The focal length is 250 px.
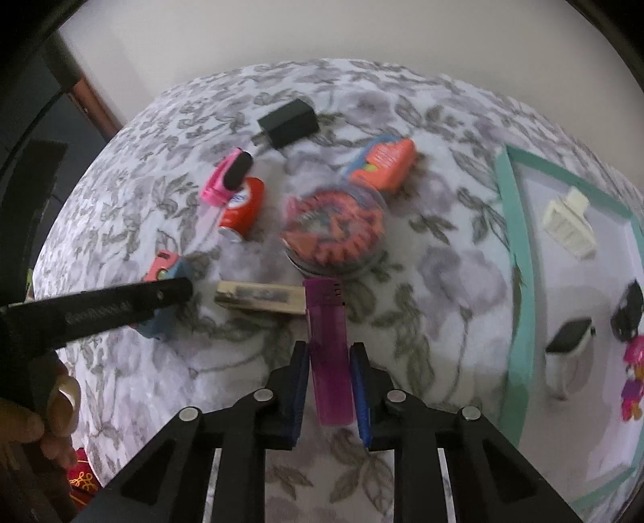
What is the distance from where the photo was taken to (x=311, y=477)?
12.0 centimetres

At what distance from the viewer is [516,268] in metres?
0.135

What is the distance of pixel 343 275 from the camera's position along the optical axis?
151 mm

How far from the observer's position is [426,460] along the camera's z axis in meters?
0.049

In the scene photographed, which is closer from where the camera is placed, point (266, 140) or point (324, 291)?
point (324, 291)

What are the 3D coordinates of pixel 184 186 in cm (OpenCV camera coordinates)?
(-15.9, -10.9, 23.1)

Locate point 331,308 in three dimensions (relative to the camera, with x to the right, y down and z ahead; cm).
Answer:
(0.3, 1.3, 12.9)

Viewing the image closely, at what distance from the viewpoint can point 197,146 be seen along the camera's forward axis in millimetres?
261

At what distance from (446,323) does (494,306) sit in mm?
39

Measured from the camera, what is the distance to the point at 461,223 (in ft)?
0.544

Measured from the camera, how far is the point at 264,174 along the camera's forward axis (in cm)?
21.3

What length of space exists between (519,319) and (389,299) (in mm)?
90

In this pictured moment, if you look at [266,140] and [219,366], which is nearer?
[219,366]

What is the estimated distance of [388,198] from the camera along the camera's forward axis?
0.174 meters

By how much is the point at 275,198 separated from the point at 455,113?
232 mm

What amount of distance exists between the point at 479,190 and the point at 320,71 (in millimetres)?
328
